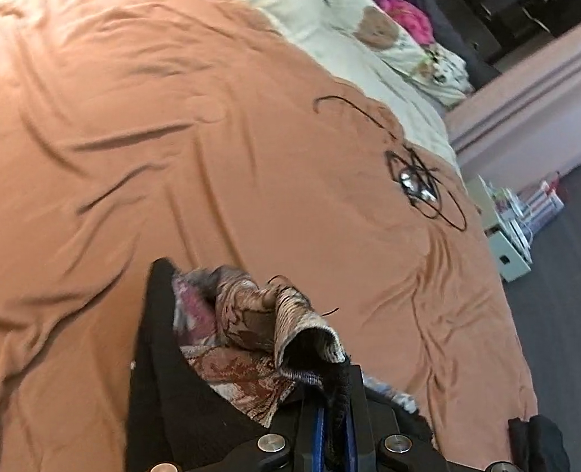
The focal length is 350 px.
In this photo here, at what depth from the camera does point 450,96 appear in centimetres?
139.9

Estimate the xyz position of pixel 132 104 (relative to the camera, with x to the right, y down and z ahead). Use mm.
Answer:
(-173, -146, 338)

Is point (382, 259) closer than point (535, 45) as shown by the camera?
Yes

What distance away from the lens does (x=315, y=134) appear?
0.52 meters

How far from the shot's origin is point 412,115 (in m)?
1.02

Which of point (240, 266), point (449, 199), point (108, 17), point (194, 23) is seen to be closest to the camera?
point (240, 266)

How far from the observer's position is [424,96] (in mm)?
1398

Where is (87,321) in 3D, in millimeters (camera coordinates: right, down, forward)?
(-143, 54, 211)

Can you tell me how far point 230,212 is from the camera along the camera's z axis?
0.34m

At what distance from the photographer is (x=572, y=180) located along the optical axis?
4.732 ft

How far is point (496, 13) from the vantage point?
1244 mm

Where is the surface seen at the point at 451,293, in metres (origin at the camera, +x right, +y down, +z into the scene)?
(0.270, 0.093, 0.544)

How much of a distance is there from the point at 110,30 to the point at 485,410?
0.79 m

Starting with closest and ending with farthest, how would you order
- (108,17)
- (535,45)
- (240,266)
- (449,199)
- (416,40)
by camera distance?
1. (240,266)
2. (108,17)
3. (449,199)
4. (416,40)
5. (535,45)

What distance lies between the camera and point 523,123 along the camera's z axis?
129.2cm

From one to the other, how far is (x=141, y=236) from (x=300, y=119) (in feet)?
1.10

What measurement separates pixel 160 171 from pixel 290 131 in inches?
8.82

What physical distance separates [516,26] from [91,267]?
2.60 m

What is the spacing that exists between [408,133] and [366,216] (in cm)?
49.2

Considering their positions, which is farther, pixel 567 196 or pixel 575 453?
pixel 567 196

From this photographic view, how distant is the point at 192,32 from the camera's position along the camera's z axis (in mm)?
476

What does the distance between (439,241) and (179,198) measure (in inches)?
18.25

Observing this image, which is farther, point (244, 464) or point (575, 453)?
point (575, 453)
